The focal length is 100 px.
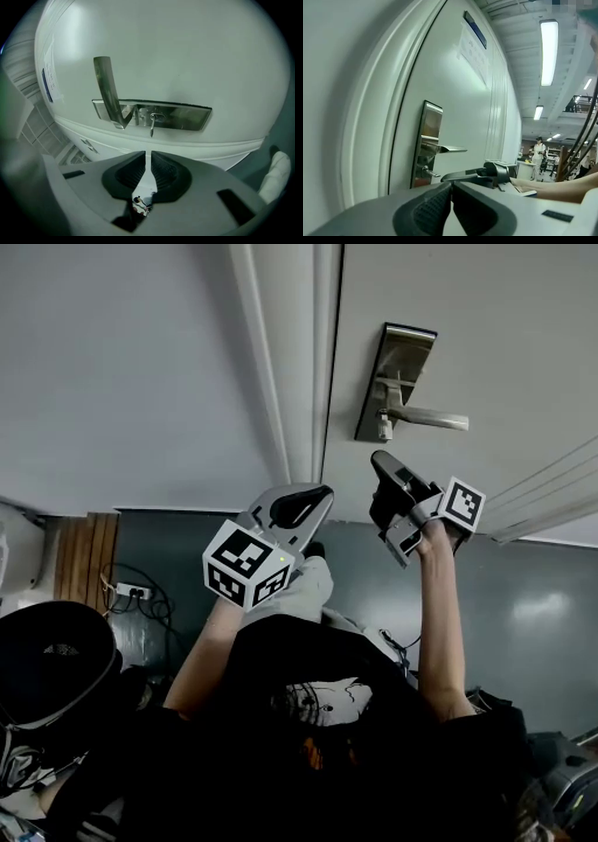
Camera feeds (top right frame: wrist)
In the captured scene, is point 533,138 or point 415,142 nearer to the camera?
point 415,142

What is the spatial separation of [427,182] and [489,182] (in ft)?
0.633

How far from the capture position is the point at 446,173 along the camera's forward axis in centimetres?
34.7

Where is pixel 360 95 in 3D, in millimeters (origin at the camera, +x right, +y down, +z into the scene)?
(-165, -47, 151)

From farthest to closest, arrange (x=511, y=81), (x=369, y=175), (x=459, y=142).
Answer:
(x=511, y=81), (x=459, y=142), (x=369, y=175)

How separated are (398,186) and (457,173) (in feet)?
0.544

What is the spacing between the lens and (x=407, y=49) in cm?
24.3

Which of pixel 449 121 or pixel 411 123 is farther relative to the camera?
pixel 449 121

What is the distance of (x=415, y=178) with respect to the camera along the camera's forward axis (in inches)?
9.45

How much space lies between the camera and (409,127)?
25.4 cm

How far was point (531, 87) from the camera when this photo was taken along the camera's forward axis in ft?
6.723

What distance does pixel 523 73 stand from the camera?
5.764 feet

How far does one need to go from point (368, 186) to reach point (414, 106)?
0.223m

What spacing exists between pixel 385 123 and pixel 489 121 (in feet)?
2.090

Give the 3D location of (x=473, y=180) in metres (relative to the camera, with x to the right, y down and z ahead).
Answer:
(0.047, 0.127, 0.176)

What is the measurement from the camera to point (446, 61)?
36.7 cm

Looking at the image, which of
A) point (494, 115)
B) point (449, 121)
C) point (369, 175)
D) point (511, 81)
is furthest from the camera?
point (511, 81)

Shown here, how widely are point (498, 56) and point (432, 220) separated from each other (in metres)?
1.263

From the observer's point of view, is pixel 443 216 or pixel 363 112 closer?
pixel 443 216

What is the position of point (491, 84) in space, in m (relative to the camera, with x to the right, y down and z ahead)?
(0.309, -0.261, 0.728)

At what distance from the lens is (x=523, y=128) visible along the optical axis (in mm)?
3499

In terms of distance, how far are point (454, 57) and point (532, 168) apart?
10.039 ft

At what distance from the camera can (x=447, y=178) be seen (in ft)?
0.614
